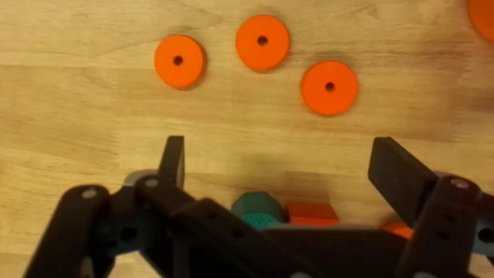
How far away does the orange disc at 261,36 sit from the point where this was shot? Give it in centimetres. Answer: about 23.8 centimetres
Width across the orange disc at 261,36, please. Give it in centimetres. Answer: about 3.6 centimetres
